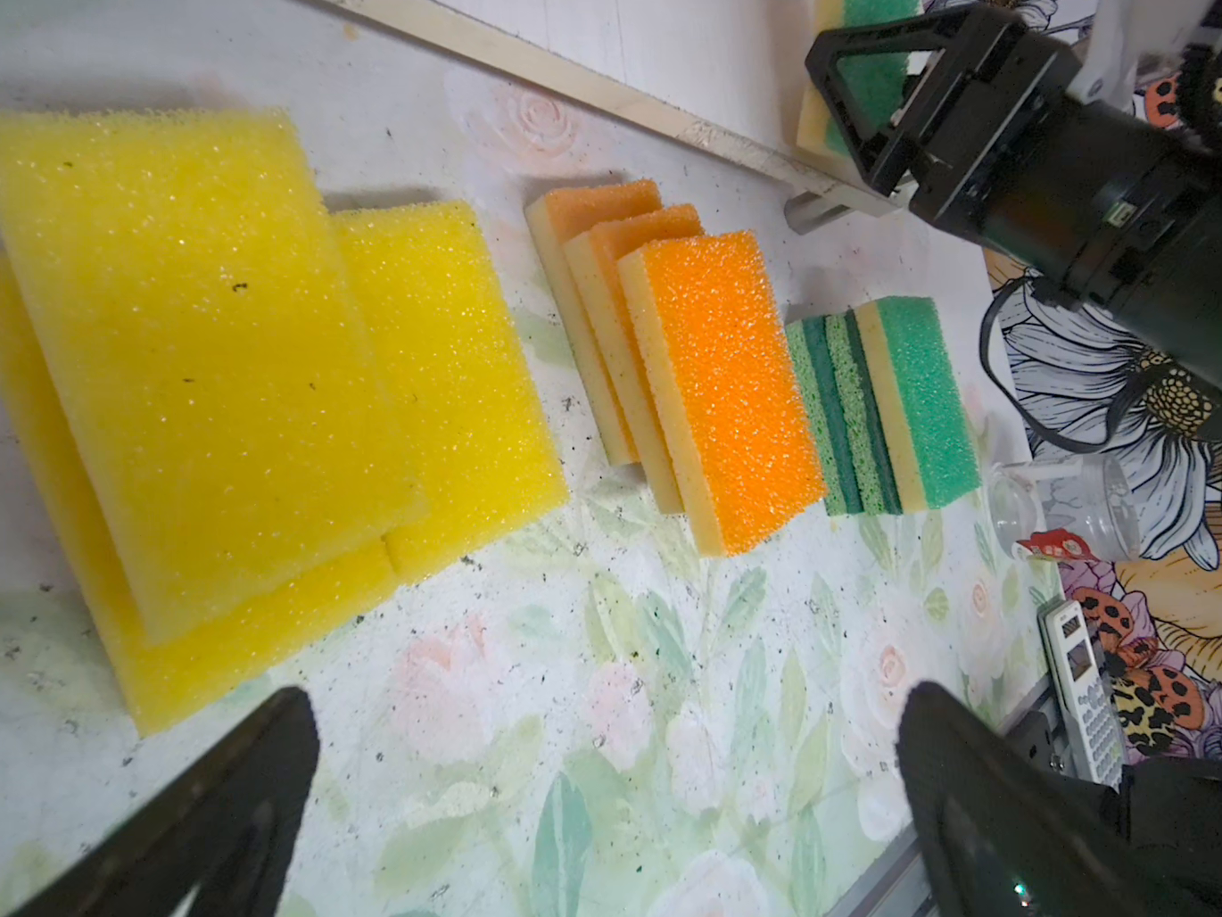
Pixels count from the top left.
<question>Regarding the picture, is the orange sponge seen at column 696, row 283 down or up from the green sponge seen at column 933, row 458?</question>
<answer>up</answer>
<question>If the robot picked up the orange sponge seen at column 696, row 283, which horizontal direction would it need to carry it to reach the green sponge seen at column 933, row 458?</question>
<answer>right</answer>
